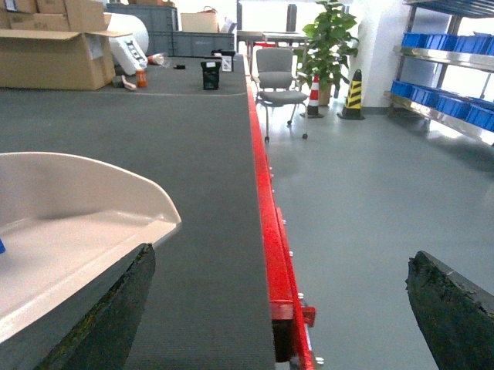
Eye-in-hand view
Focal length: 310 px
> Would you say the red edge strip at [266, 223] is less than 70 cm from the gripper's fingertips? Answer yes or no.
yes
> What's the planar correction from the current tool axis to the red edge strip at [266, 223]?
right: 0.6 cm, then down: 24.6 cm
